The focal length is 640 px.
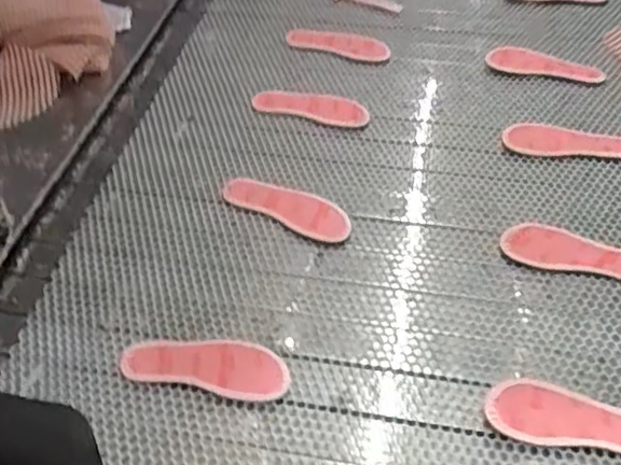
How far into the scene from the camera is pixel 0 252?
2.919 feet

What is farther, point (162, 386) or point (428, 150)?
point (428, 150)

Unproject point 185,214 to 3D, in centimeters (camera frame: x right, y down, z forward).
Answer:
(-20.6, -2.9, 104.9)

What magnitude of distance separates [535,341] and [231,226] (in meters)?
0.493

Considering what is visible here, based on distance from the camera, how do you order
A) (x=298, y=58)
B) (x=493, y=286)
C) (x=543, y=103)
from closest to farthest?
(x=493, y=286) → (x=543, y=103) → (x=298, y=58)

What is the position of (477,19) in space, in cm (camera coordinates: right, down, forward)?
(36.4, -46.5, 138.8)

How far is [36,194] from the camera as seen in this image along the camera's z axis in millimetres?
1074

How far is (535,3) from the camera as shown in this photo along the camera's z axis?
140.8cm

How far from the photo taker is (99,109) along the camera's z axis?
1235 mm

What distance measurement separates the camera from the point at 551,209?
102.2 cm

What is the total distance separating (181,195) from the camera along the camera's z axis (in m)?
1.074

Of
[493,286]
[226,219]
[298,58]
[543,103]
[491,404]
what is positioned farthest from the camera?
[298,58]

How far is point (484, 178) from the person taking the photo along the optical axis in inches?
43.03

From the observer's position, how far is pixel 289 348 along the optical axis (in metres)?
0.894

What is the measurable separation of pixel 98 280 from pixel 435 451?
552mm

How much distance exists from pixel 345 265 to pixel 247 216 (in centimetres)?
18.6

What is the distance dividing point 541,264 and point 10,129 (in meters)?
0.966

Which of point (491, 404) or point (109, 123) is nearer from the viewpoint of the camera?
point (491, 404)

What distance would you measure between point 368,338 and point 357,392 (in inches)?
3.26

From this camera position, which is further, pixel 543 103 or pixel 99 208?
pixel 543 103

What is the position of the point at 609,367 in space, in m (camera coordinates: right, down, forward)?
(0.399, 0.180, 0.847)

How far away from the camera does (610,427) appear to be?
0.788m

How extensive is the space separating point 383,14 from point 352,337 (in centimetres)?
83.9
